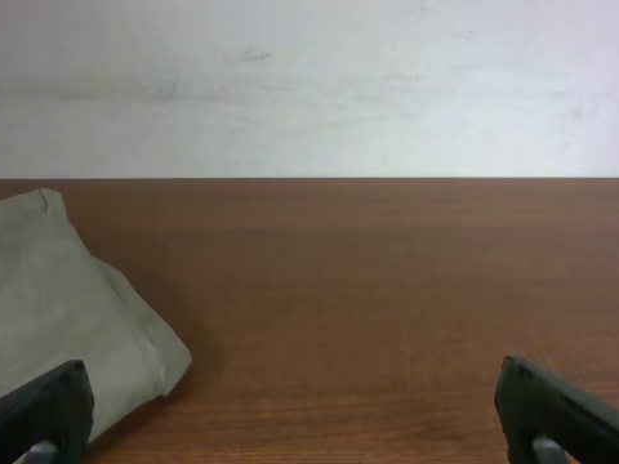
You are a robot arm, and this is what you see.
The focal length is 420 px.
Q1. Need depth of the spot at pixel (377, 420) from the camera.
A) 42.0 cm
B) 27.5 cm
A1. B) 27.5 cm

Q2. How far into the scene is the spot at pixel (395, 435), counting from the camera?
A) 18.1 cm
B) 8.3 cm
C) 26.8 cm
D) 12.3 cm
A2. C) 26.8 cm

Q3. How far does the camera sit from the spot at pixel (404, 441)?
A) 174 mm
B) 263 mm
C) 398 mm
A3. B) 263 mm

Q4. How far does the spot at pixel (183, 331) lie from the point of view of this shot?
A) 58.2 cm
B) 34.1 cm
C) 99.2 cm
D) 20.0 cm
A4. B) 34.1 cm

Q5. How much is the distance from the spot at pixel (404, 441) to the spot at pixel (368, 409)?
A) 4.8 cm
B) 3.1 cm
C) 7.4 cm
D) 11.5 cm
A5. B) 3.1 cm

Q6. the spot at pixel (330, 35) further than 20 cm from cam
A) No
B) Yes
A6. B) Yes

